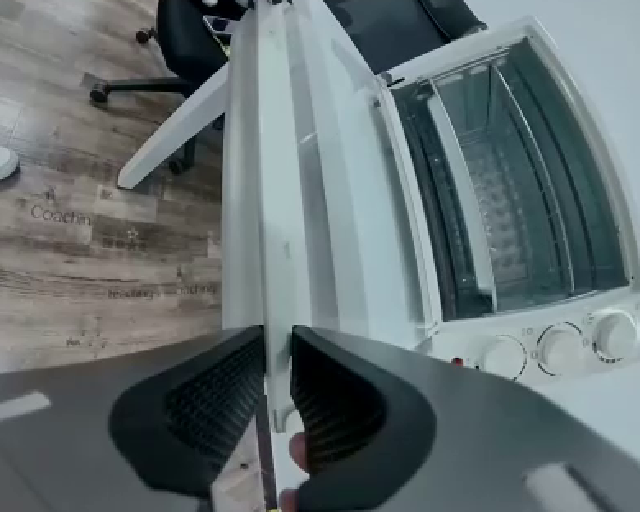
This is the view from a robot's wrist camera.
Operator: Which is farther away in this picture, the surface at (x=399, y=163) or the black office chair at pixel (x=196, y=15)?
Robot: black office chair at pixel (x=196, y=15)
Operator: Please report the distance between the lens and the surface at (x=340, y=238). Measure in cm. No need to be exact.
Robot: 18
